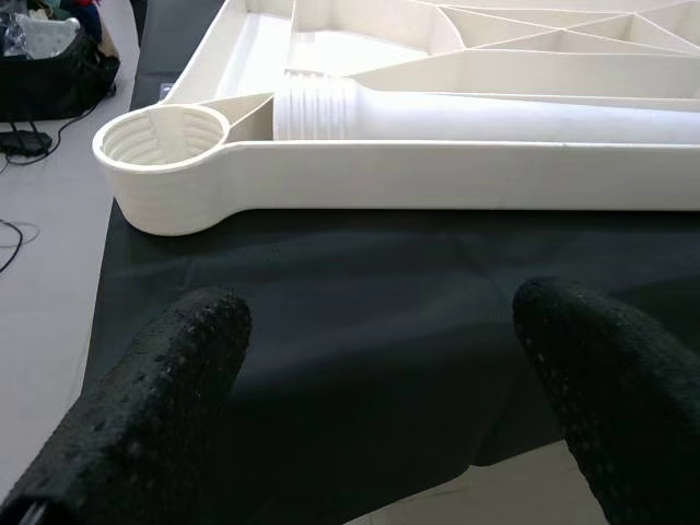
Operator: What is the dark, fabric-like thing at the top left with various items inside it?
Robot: It looks like an open black bag.
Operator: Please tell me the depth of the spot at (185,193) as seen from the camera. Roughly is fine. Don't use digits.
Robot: Eighteen centimetres
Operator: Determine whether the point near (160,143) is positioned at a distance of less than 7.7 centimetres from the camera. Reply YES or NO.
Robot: NO
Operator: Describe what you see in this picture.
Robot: Two black textured gripper fingers point towards a white plastic frame with ribs, a threaded round corner and a white tube lying in it, all on a dark surface, with a black bag and cables on the pale floor at the left.
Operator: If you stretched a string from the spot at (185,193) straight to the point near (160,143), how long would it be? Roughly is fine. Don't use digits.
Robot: Three centimetres
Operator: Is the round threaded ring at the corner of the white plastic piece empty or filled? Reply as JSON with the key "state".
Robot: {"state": "empty"}
